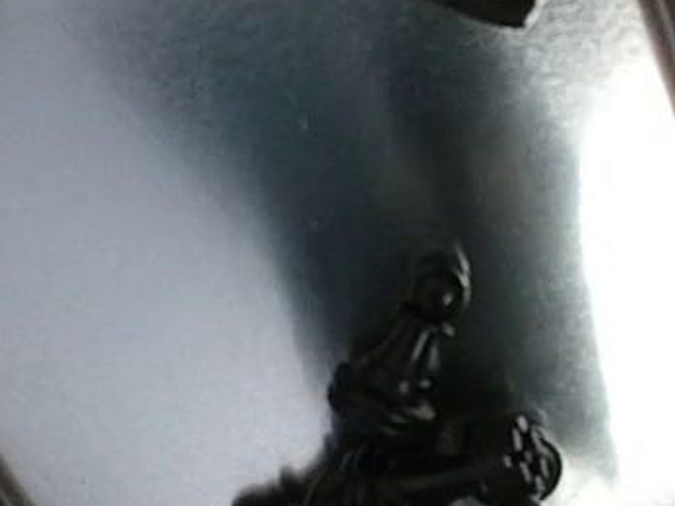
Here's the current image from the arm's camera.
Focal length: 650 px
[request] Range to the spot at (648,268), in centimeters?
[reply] The spot at (648,268) sits about 8.7 centimeters away.
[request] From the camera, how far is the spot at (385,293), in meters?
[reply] It's roughly 0.095 meters from the lens.
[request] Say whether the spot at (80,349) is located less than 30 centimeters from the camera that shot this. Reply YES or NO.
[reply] YES
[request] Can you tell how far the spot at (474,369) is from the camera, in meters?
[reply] I'd estimate 0.096 meters.
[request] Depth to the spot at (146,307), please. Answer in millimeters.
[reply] Around 103 millimeters.
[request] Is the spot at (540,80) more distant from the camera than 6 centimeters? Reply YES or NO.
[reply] YES
